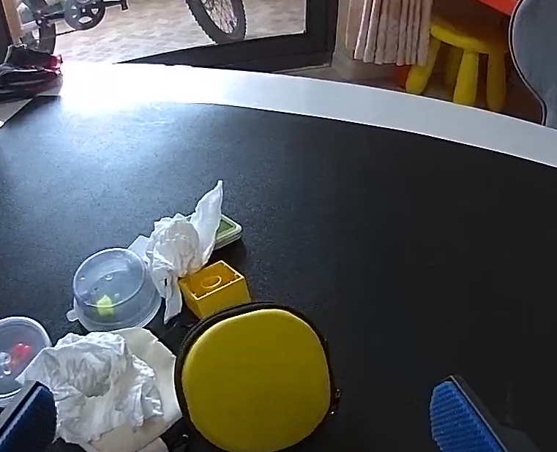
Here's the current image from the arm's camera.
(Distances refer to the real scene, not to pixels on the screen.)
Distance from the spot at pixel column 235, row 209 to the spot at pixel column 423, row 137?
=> Roughly 0.215 m
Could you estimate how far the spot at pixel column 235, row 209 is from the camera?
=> Roughly 0.351 m
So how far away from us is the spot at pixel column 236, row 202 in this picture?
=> Roughly 0.358 m
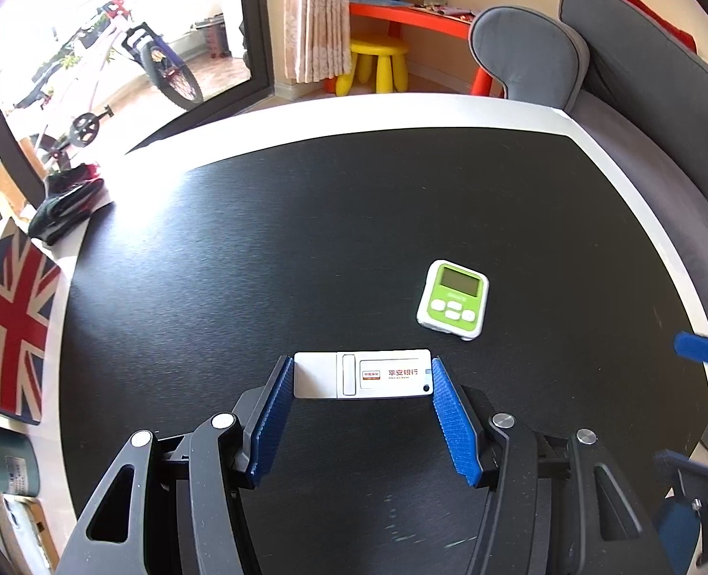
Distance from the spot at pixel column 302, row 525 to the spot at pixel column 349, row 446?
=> Roughly 0.055 m
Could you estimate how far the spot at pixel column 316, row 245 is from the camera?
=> Roughly 0.202 m
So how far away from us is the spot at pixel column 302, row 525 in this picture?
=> Roughly 0.118 m
